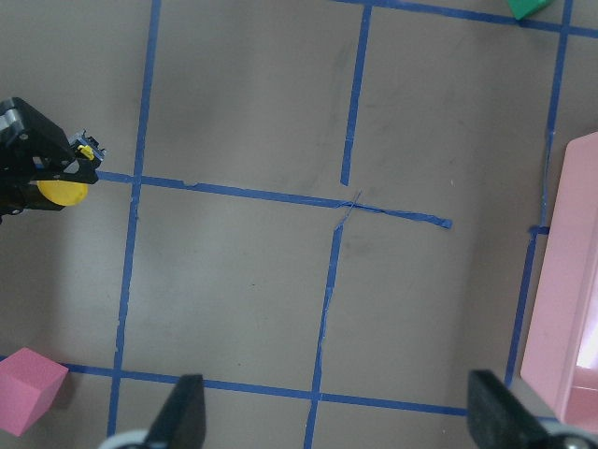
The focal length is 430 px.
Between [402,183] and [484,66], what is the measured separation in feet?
0.541

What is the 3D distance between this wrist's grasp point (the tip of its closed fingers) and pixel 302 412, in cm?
41.0

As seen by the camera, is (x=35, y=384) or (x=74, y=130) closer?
(x=35, y=384)

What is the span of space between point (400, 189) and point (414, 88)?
0.118m

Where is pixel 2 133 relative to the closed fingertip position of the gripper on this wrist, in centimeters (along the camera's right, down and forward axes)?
(-20.8, -11.9, 12.3)

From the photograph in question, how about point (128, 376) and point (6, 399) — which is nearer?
point (6, 399)

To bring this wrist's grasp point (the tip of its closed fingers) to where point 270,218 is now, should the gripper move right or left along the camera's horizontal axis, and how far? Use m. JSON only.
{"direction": "left", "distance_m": 0.047}

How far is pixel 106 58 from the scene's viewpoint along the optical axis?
496 millimetres

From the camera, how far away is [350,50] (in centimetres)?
50.0

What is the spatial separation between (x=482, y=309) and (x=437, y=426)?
0.512ft

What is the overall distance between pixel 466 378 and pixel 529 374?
70mm

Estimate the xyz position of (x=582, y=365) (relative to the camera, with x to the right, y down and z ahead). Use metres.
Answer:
(0.349, 0.172, 0.533)

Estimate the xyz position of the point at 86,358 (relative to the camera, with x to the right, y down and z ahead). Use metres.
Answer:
(-0.258, 0.160, 0.523)

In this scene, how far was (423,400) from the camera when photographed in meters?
0.535

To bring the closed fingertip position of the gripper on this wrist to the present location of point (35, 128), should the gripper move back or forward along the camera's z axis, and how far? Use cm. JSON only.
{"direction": "forward", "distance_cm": 13.9}

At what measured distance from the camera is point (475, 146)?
0.512m

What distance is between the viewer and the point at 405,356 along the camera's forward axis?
0.530 m

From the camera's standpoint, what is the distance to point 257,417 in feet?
1.748

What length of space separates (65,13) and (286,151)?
0.967ft

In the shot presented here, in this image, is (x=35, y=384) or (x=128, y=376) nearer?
(x=35, y=384)

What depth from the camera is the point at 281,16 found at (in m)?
0.496

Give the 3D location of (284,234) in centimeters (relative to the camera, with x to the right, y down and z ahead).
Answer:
(-1.8, 1.0, 51.6)

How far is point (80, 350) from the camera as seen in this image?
0.522 meters

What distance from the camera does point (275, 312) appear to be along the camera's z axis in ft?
1.715

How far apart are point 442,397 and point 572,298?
19.2 cm
